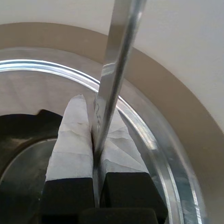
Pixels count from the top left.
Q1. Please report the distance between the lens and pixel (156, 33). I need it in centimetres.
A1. 18.0 centimetres

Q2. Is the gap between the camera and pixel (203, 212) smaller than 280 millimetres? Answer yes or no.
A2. yes

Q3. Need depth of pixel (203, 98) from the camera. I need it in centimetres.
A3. 16.3 centimetres

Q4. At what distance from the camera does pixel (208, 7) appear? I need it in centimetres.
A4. 19.1 centimetres

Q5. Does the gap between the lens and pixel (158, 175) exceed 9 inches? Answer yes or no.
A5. no

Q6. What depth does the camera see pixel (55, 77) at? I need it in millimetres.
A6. 161 millimetres

